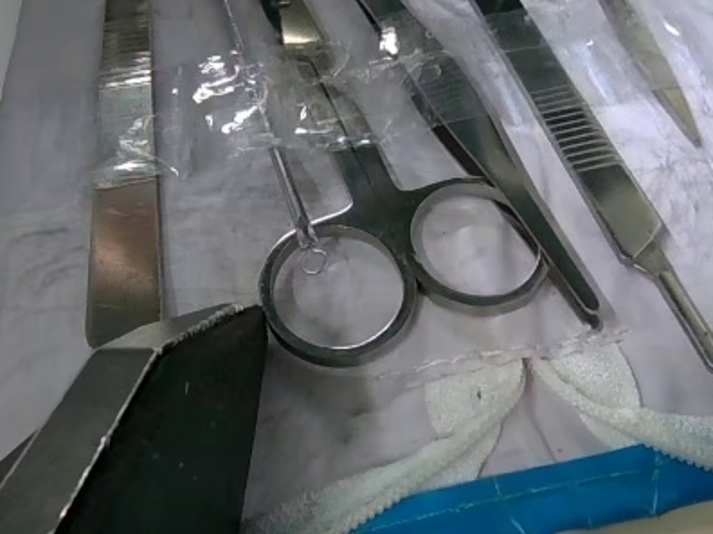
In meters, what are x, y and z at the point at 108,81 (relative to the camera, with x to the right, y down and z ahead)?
(-0.048, -0.036, 0.144)

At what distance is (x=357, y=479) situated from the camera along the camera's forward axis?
8.9 cm

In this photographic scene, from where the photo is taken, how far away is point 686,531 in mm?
81

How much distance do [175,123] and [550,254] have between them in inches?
2.85

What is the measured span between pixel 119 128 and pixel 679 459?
10.9 centimetres

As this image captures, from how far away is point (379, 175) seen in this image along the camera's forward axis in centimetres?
11.8

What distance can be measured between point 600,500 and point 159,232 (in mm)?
79

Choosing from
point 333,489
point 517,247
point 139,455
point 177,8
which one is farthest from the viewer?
point 177,8

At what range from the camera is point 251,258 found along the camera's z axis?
11.3cm

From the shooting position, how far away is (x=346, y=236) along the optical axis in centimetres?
11.3

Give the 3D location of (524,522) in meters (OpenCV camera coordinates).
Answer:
(0.021, 0.031, 0.084)

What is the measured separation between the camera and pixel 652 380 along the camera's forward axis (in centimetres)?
9.1

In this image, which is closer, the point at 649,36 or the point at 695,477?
the point at 695,477

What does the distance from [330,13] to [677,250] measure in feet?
0.29

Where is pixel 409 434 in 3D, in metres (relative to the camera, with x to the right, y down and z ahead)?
(0.007, 0.022, 0.092)

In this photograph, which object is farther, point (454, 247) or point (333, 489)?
point (454, 247)

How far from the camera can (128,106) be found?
13.8cm

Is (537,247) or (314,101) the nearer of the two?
(537,247)

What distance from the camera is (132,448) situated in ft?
0.22

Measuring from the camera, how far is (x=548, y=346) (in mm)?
97

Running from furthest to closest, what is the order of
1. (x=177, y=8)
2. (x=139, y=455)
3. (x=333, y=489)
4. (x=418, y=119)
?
(x=177, y=8)
(x=418, y=119)
(x=333, y=489)
(x=139, y=455)

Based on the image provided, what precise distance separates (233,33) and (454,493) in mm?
106

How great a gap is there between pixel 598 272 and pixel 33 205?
9.3cm
